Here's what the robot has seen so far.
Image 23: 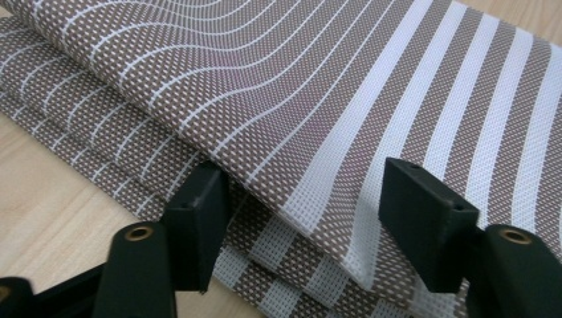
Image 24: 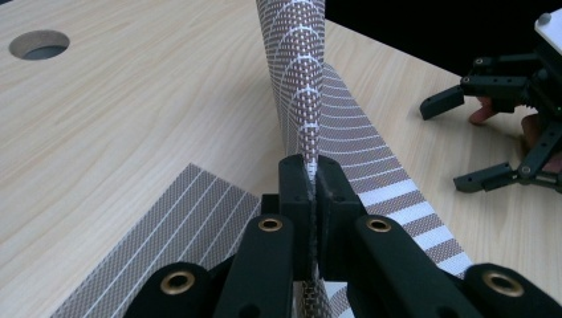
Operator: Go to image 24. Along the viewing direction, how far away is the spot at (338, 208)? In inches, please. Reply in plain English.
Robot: Depth: 3.1 inches.
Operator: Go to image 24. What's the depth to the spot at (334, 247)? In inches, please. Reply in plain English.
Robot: 3.2 inches.
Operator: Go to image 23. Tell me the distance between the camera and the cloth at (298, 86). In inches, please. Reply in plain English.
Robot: 5.7 inches from the camera.
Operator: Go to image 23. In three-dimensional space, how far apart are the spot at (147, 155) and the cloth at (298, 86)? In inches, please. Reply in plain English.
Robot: My estimate is 3.1 inches.
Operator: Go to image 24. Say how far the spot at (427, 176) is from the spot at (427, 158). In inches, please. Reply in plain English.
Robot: 0.9 inches
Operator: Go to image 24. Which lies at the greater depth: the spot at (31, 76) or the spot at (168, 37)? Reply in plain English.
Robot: Looks like the spot at (168, 37).
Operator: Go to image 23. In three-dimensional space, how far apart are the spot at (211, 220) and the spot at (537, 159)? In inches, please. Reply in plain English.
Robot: About 6.5 inches, straight-line.
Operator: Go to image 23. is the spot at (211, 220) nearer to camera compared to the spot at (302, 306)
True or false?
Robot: true
